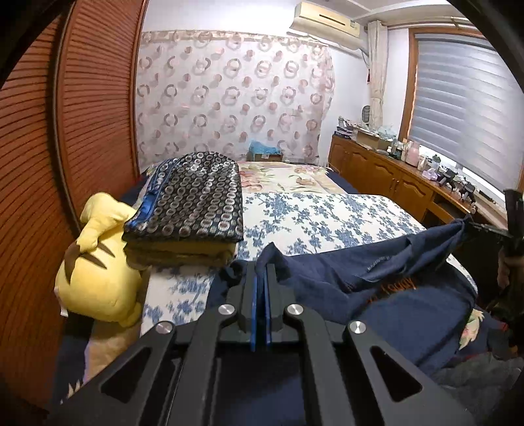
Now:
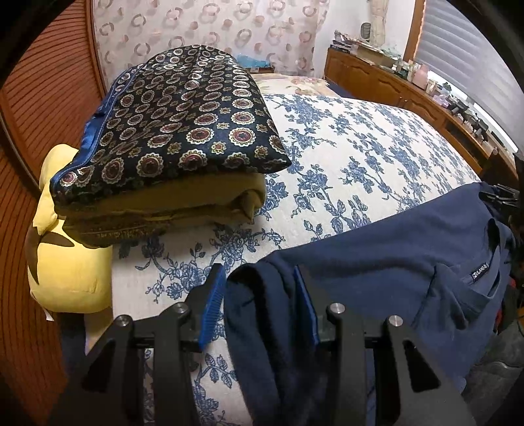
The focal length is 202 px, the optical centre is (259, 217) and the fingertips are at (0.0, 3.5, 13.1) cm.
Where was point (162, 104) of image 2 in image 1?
[190, 199]
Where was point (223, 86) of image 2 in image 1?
[222, 195]
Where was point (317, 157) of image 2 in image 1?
[274, 238]
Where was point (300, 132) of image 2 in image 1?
[269, 222]
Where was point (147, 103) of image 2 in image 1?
[181, 195]
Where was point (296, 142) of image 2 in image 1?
[264, 229]
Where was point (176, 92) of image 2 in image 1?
[197, 193]
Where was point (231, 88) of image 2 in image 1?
[225, 198]
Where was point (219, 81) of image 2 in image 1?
[220, 190]
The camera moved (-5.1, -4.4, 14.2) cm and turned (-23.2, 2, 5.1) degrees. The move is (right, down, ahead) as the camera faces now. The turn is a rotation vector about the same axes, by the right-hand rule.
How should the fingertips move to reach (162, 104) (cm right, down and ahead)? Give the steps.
Same point in image 1: (190, 199)
Lens distortion: too large to triangulate
Depth ≈ 13.8 cm
Right of the camera ≈ -8.3 cm
Down from the camera ≈ -9.7 cm
Offset = (right, down, depth) - fingertips = (-8.3, -9.7, 13.8) - (0.0, 3.5, 13.1) = (-8.3, -13.2, 0.7) cm
Between the fingers? no
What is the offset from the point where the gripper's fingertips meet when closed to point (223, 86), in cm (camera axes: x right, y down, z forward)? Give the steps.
Same point in image 1: (222, 195)
Lens distortion: too large to triangulate
Depth ≈ 14.5 cm
Right of the camera ≈ -3.1 cm
Down from the camera ≈ -11.4 cm
Offset = (right, down, depth) - fingertips = (-3.1, -11.4, 14.5) - (0.0, 3.5, 13.1) = (-3.1, -14.9, 1.4) cm
Between the fingers? no
